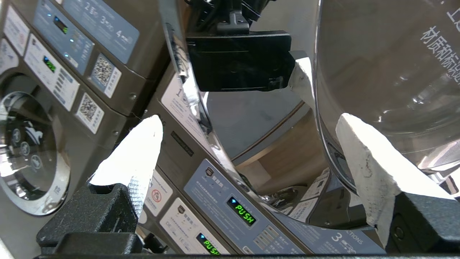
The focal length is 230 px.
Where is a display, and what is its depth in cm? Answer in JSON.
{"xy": [238, 209], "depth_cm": 48.2}
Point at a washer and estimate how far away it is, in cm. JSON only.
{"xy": [67, 119], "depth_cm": 72.2}
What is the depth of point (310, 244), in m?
0.429
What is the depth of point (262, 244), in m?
0.470
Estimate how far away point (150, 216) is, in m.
0.604
